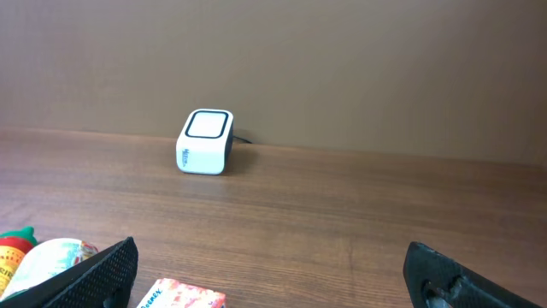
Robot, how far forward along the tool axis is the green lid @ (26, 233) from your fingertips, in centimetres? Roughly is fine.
I'd say 17 centimetres.

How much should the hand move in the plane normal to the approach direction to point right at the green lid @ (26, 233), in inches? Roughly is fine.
Move 11 inches left and 6 inches down.

